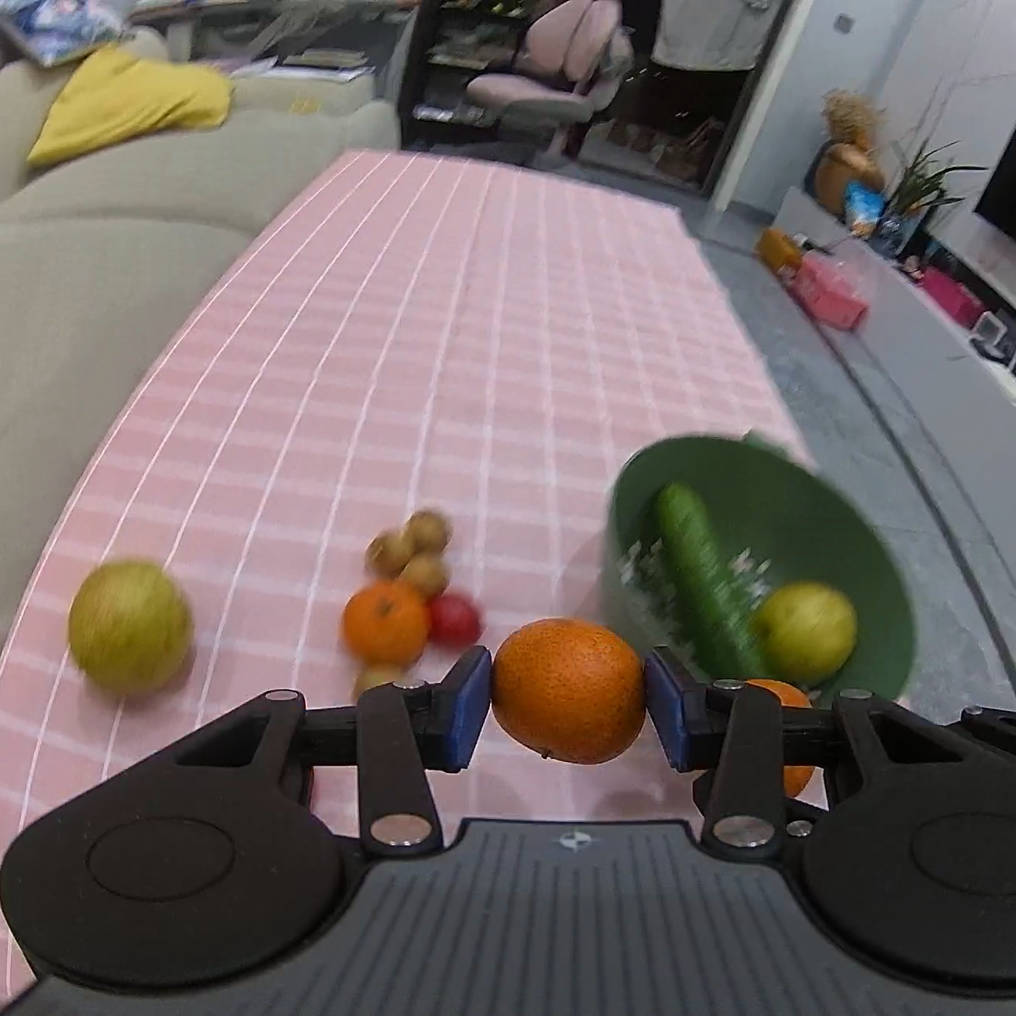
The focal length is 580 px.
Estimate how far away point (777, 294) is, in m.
1.974
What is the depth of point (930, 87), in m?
1.614
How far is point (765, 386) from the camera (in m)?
0.587
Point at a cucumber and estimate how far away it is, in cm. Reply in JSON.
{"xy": [712, 601], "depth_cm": 31.7}
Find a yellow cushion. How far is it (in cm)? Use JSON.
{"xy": [178, 100], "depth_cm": 71.7}
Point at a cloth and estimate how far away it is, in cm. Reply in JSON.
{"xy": [699, 33], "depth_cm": 233.0}
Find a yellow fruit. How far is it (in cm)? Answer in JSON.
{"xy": [130, 622], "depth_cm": 19.7}
